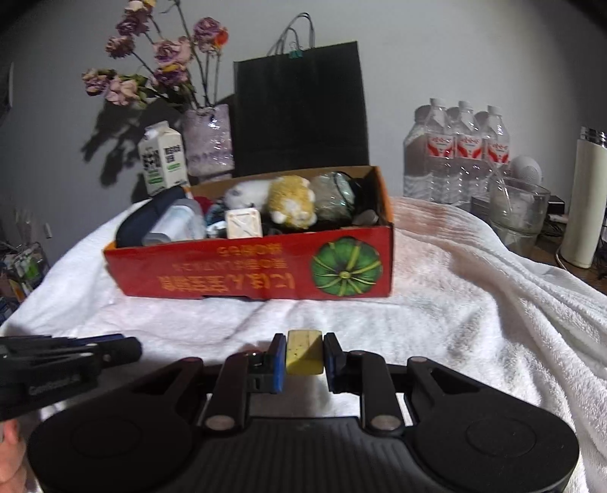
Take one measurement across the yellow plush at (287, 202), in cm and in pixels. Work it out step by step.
True size: about 5.7 cm
Opposite edges: (266, 204), (314, 201)
Size in the image = sqrt((314 - 266)^2 + (204 - 201)^2) = 48 px
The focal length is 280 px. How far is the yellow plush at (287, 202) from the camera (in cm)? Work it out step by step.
Depth = focal length * true size / size in the image = 280 * 5.7 / 48 = 33.2 cm
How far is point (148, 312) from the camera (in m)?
0.271
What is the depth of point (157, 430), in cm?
4.8
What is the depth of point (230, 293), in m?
0.267
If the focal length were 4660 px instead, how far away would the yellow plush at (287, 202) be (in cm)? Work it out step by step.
Depth = focal length * true size / size in the image = 4660 * 5.7 / 48 = 553.4 cm
